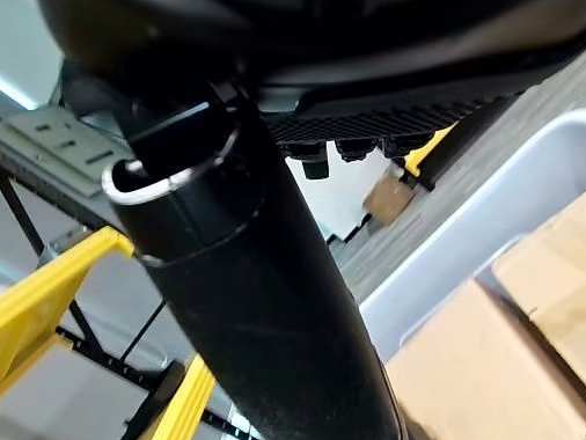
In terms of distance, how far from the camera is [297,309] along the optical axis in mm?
67

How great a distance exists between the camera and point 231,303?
0.212 feet

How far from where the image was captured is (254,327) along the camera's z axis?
0.219 ft

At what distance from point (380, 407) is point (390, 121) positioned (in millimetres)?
68

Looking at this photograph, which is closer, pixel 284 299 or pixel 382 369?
pixel 284 299

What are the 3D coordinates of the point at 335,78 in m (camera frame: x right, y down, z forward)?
(0.007, -0.024, 0.058)

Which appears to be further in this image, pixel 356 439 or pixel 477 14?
pixel 356 439

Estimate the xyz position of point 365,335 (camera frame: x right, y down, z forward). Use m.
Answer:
(0.017, 0.027, 0.082)

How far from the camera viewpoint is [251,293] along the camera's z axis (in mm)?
64

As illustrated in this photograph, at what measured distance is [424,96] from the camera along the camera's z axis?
63 mm

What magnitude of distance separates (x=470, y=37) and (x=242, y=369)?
7.2 cm

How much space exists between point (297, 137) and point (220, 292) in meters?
0.037

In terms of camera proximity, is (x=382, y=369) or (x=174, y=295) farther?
(x=382, y=369)

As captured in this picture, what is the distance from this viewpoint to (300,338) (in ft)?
0.227

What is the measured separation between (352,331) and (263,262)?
2.9 cm

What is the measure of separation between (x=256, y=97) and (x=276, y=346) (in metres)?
0.047

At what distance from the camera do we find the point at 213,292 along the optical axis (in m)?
0.064

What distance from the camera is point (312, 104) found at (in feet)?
0.208

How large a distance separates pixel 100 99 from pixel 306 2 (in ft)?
0.116

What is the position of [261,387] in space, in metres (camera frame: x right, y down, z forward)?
(-0.007, 0.035, 0.073)

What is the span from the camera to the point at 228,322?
0.066m
